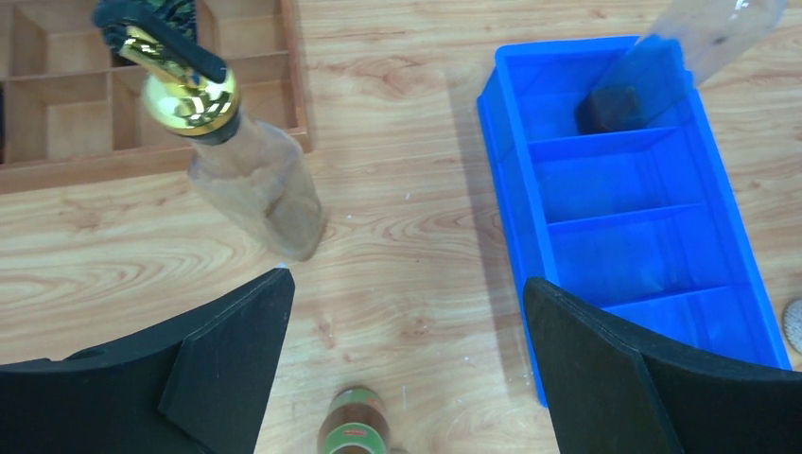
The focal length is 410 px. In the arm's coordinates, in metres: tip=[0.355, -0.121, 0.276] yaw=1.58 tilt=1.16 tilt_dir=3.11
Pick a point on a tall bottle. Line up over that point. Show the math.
Tall bottle: at (706, 30)
Spot straight below the gripper: (382, 324)
Error right in the image ≈ 0.220 m
Error up in the image ≈ 0.201 m
Image right, in the arm's axes = (cos(yaw), sin(yaw)) = (cos(1.58), sin(1.58)) = (-0.009, 1.000)
Image up, in the arm's axes = (-sin(yaw), cos(yaw)) = (-1.000, -0.009)
Move = error right × image right + error up × image up = 0.220 × (-0.009, 1.000) + 0.201 × (-1.000, -0.009) = (-0.203, 0.218) m
Goal = tip + move = (0.355, -0.121) + (-0.203, 0.218) = (0.152, 0.097) m
Distance to move = √((-0.203)² + 0.218²) = 0.298 m
Already lined up (within 0.02 m)? 0.298 ≥ 0.02, so no
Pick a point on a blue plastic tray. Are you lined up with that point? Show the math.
Blue plastic tray: at (625, 229)
Spot straight below the gripper: (382, 324)
Error right in the image ≈ 0.261 m
Error up in the image ≈ 0.108 m
Image right, in the arm's axes = (cos(yaw), sin(yaw)) = (cos(1.58), sin(1.58)) = (-0.009, 1.000)
Image up, in the arm's axes = (-sin(yaw), cos(yaw)) = (-1.000, -0.009)
Move = error right × image right + error up × image up = 0.261 × (-0.009, 1.000) + 0.108 × (-1.000, -0.009) = (-0.110, 0.260) m
Goal = tip + move = (0.355, -0.121) + (-0.110, 0.260) = (0.245, 0.139) m
Distance to move = √((-0.110)² + 0.260²) = 0.282 m
Lined up (within 0.02 m)? 0.282 ≥ 0.02, so no
